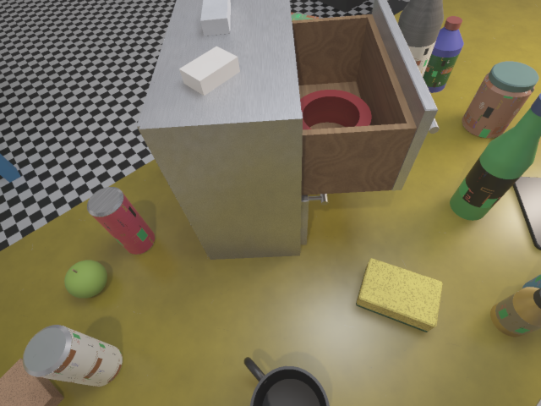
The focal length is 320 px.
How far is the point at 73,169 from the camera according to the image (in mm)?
1677

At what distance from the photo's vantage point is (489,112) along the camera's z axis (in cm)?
60.6

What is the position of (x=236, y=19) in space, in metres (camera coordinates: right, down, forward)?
(-0.043, -0.233, 0.405)

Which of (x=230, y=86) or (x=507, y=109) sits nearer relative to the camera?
(x=230, y=86)

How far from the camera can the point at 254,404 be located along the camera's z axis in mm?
341

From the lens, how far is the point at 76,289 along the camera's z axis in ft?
1.59

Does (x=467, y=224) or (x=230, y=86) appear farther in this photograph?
(x=467, y=224)

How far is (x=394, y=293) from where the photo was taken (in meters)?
0.46

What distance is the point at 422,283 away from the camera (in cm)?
46.2

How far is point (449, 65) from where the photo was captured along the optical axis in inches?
27.10

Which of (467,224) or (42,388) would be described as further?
(467,224)

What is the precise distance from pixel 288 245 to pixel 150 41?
240.0 cm

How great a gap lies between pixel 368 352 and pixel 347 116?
33.7cm

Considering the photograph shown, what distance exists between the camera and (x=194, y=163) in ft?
1.12

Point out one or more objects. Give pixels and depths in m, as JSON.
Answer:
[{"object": "sponge", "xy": [400, 295], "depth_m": 0.454}, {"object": "bottle", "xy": [444, 55], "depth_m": 0.669}, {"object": "block", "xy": [210, 70], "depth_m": 0.317}]

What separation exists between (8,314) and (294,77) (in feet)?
1.89

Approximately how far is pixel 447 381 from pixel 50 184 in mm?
1844

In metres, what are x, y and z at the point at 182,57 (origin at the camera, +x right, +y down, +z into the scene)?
(-0.101, -0.165, 0.364)
